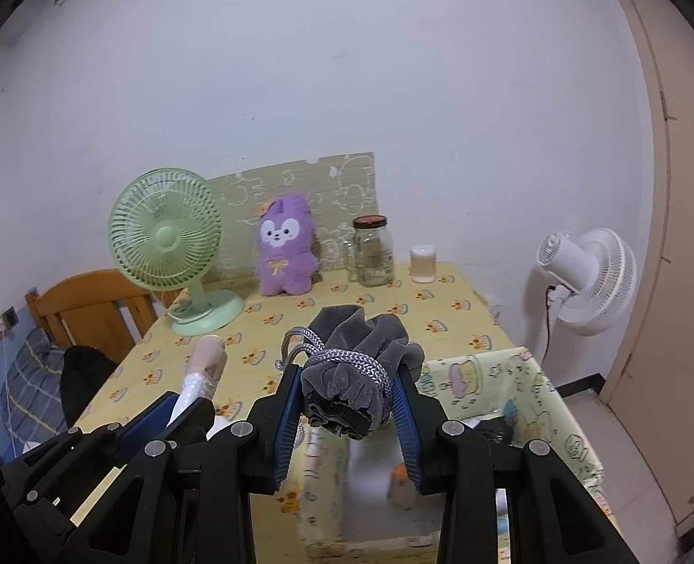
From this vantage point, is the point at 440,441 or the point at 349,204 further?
the point at 349,204

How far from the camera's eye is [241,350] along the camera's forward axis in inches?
17.96

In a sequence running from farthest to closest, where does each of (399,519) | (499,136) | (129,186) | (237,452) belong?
(499,136) → (129,186) → (399,519) → (237,452)

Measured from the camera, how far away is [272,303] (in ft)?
1.98

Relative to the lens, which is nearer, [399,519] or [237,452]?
[237,452]

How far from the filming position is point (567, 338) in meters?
0.84

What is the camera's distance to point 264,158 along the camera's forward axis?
62.0cm

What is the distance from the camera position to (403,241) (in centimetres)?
70.5

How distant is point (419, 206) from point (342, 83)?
1.124 feet

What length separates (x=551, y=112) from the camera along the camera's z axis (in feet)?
1.79

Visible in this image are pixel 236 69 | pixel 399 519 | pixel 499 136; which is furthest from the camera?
pixel 499 136

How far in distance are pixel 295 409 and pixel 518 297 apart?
85.4 cm

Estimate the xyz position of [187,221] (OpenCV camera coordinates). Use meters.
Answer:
(-0.261, -0.103, 0.423)

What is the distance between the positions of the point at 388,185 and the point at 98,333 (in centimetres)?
107.5

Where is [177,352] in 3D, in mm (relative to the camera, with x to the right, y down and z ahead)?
(-312, 126, 463)

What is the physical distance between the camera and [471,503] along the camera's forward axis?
0.148 feet

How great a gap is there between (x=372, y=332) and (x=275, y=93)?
65.3cm

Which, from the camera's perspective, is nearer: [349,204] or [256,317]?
[256,317]

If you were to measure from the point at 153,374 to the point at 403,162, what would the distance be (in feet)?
2.20

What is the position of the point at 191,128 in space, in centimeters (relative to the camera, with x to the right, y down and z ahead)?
(-37.7, -38.2, 57.5)

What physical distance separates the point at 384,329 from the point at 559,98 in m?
0.87

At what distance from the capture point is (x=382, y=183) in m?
0.65

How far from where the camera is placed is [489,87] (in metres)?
0.54
